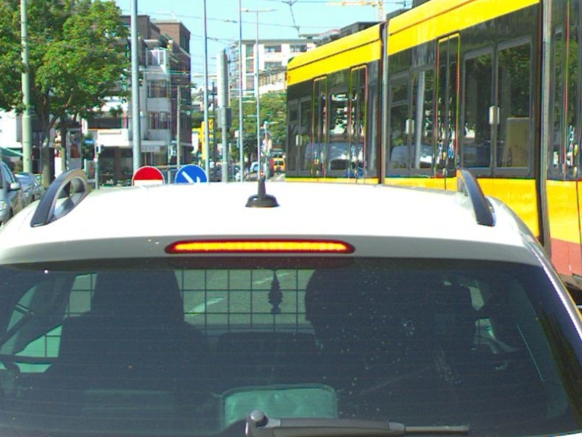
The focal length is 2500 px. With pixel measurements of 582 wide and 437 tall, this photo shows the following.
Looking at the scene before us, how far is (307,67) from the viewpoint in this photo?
4441cm

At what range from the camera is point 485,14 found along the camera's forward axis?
27018 mm

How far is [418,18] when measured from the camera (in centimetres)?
3233

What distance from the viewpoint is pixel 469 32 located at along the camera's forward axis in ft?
92.5

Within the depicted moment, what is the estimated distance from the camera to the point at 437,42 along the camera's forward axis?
30.6m

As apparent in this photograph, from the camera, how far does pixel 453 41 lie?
1150 inches

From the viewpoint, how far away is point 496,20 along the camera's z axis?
26198mm

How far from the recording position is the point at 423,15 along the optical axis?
3178 centimetres
